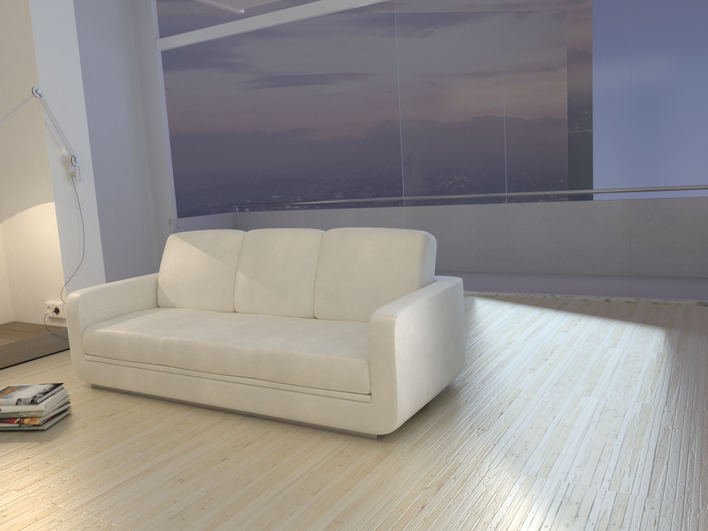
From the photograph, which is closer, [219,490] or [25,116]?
[219,490]

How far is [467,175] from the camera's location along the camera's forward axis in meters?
5.52

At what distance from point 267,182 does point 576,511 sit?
944cm

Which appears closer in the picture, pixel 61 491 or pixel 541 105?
pixel 61 491

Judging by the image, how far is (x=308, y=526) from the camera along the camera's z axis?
2013 mm

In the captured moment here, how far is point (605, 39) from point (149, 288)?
390 centimetres

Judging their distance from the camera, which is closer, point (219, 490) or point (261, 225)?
point (219, 490)

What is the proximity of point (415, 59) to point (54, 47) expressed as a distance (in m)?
2.98

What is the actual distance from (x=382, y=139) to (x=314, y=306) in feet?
26.9

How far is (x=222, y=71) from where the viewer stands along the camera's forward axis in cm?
1053

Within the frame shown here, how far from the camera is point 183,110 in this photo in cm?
1050

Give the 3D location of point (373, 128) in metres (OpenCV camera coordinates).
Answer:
(0.36, -2.48, 11.09)

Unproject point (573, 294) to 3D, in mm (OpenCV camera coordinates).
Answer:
(1865, 250, 5210)

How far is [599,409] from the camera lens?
283 cm

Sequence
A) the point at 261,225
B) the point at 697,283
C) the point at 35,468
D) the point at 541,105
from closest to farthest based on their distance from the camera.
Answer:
the point at 35,468 → the point at 697,283 → the point at 541,105 → the point at 261,225

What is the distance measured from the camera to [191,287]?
3808 mm

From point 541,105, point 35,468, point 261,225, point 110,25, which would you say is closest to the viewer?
point 35,468

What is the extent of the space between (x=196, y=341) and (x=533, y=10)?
3886mm

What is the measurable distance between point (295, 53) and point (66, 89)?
6768 millimetres

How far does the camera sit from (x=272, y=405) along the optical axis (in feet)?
9.45

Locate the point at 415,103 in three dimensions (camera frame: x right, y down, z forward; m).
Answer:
(0.57, -1.50, 5.67)

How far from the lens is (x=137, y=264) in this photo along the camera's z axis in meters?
7.39

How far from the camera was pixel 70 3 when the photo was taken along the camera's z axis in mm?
4478
